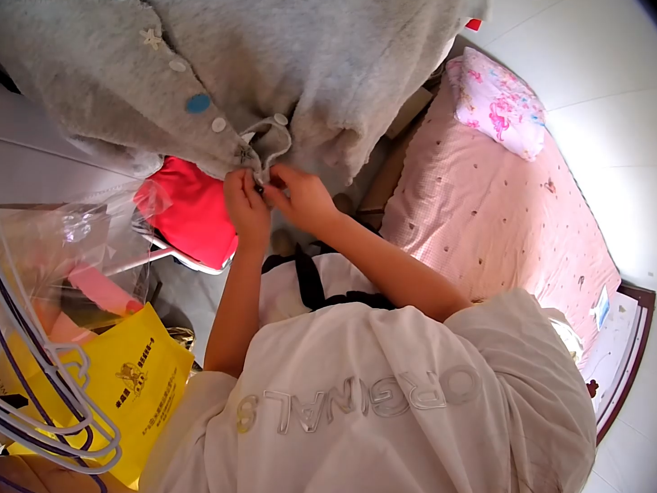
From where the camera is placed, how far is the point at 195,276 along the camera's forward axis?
3.916ft

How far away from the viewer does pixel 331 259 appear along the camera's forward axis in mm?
449

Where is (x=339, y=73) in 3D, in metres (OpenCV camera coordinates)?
(0.013, -0.165, 0.227)

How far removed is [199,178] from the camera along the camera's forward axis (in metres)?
0.775

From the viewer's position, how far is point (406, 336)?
0.207 metres

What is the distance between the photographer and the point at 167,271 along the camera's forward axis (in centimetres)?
113.2

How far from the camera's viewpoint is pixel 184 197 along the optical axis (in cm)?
72.0

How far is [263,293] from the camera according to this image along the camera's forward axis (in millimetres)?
429

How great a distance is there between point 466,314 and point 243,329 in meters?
0.287

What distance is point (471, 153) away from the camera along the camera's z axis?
32.49 inches

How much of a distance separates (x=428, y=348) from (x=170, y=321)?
4.163ft

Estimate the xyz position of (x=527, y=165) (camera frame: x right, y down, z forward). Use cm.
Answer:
(81.5, -33.7, 88.1)

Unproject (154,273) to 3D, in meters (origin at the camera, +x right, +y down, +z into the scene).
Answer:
(-0.801, 0.117, 1.094)

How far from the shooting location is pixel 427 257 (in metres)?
0.803

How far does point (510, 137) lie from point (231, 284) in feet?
3.368
